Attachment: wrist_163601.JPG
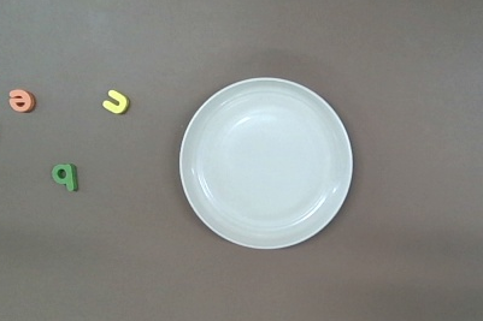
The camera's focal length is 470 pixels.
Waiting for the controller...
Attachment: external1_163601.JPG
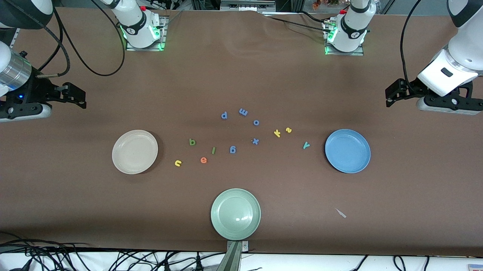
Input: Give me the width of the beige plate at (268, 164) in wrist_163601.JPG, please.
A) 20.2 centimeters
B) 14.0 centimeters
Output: A
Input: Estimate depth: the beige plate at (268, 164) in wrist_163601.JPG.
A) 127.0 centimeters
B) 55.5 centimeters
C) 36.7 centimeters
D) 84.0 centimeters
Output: B
